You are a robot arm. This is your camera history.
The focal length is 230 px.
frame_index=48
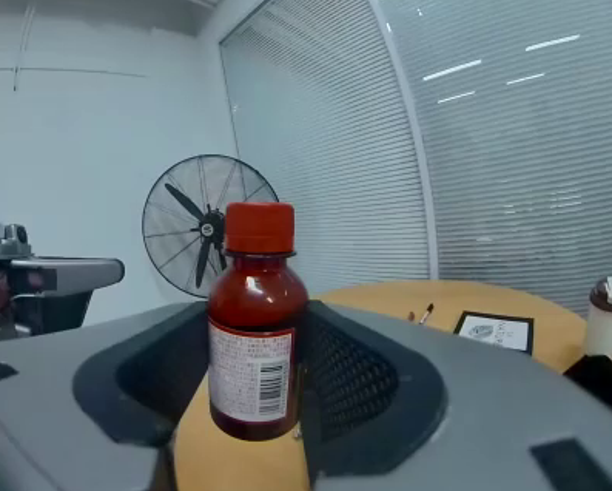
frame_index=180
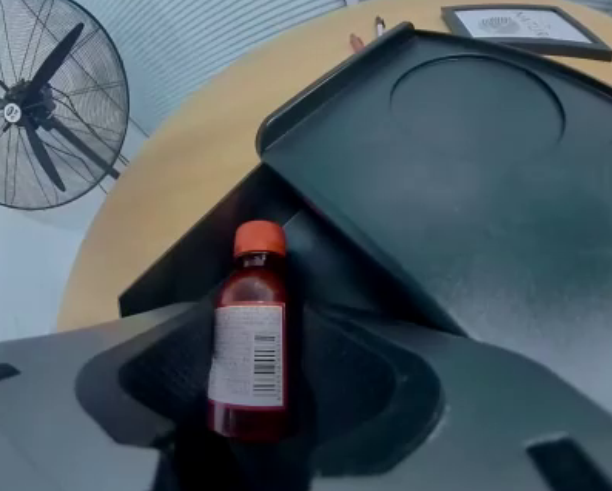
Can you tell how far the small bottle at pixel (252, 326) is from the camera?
around 0.096 metres

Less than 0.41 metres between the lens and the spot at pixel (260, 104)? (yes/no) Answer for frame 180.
yes

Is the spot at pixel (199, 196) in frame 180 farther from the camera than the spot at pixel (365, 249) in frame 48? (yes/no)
no

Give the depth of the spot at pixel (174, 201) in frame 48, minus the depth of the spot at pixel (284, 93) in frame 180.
0.765 metres

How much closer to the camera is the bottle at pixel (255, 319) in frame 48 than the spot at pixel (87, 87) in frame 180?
0.313 metres

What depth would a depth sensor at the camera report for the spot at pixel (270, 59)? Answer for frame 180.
around 0.363 metres

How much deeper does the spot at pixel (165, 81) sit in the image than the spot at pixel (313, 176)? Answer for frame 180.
around 0.538 metres

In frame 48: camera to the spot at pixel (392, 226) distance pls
around 1.025 metres

